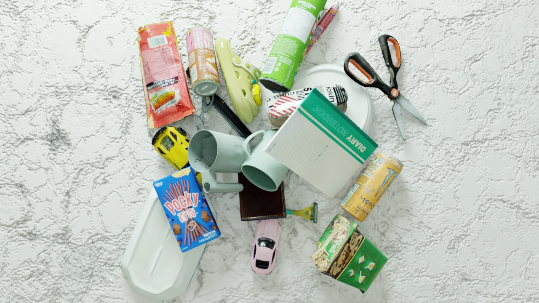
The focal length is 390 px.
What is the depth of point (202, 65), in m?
0.771
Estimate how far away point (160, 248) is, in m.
0.808
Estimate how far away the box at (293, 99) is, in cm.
77.3
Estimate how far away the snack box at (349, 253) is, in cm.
77.1
